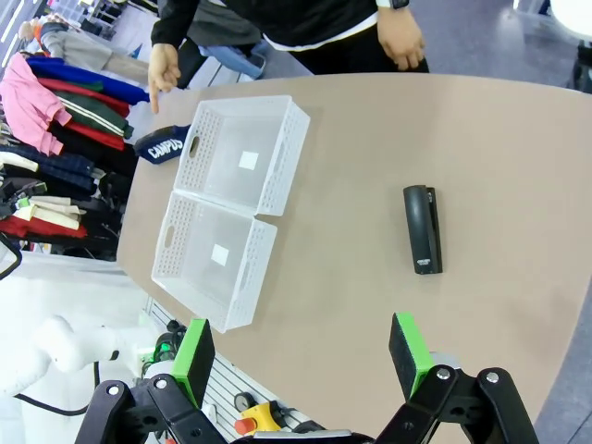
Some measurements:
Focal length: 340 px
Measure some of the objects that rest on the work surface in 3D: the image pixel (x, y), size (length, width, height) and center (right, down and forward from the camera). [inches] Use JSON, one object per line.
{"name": "black stapler", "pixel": [420, 201], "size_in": [4.3, 1.3, 2.2], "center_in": [6.7, 0.5, 16.5]}

